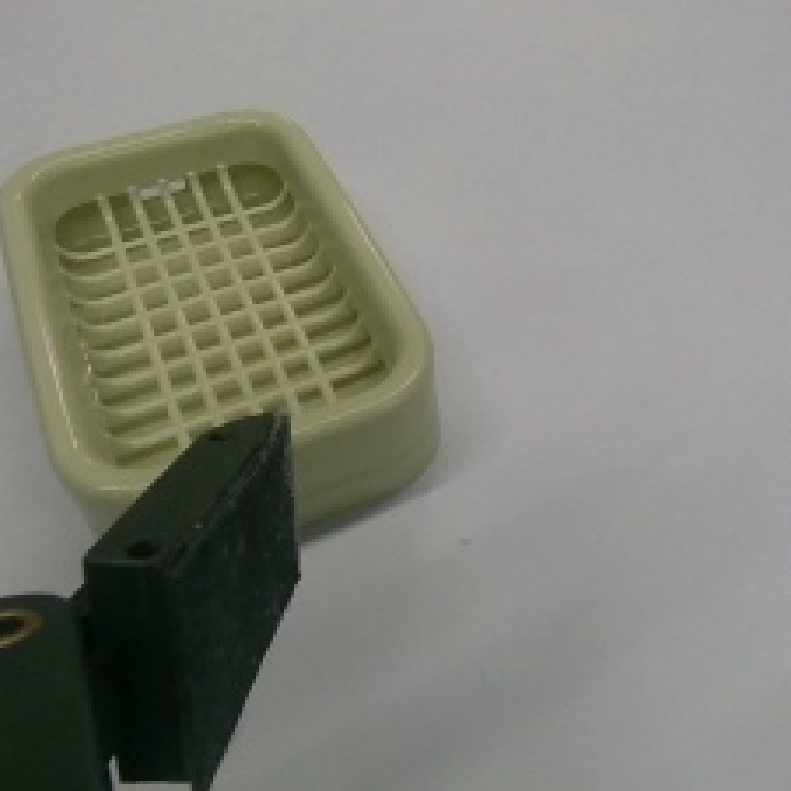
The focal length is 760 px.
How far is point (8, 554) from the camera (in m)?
0.173
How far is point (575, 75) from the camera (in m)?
0.299
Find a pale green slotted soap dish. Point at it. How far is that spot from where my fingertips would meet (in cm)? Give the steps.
Where the fingertips would meet: at (530, 467), depth ≈ 11.4 cm
Pale green slotted soap dish: at (215, 309), depth ≈ 19.7 cm
Forward = object depth − fingertip depth = 19.7 − 11.4 = 8.3 cm
Right of the fingertips ≈ -7.5 cm
Down from the fingertips ≈ -3.5 cm
Straight-line distance = √(forward² + right² + down²) = √(8.3² + (-7.5)² + (-3.5)²) = 11.7 cm
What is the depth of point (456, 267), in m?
0.234
